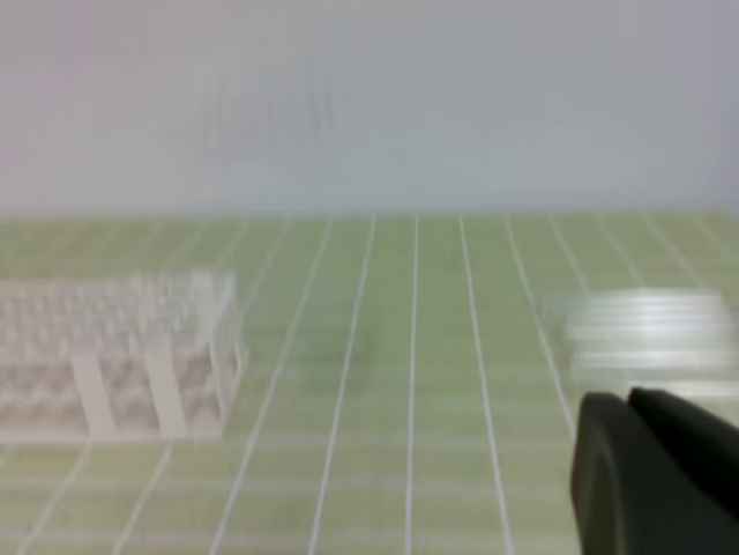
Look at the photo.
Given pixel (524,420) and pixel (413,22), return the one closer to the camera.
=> pixel (524,420)
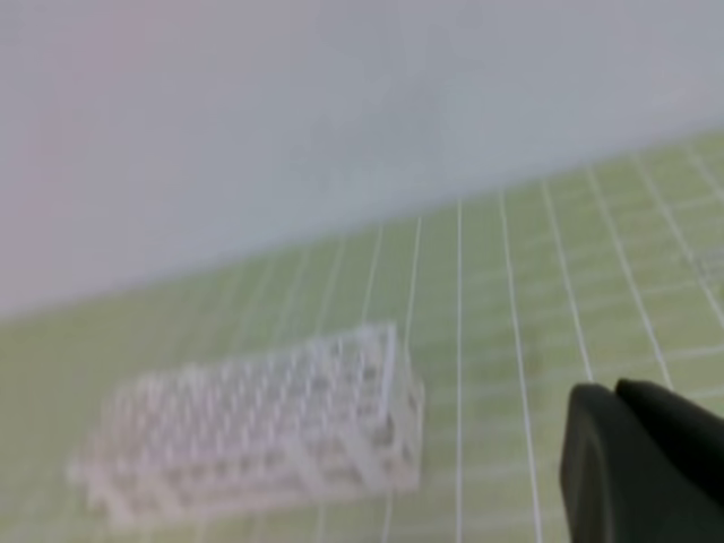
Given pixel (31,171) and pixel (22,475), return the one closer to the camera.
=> pixel (22,475)
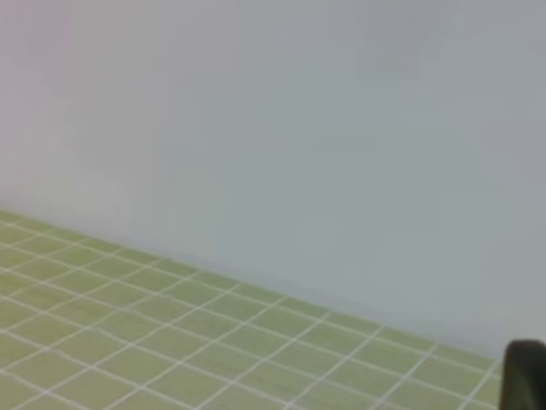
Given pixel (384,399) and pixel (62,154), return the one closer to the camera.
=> pixel (384,399)
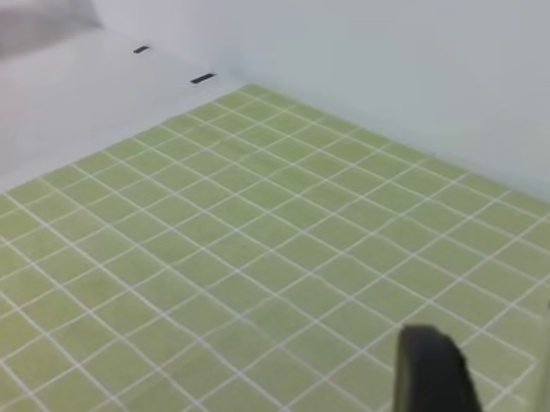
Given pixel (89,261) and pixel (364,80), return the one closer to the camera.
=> pixel (89,261)
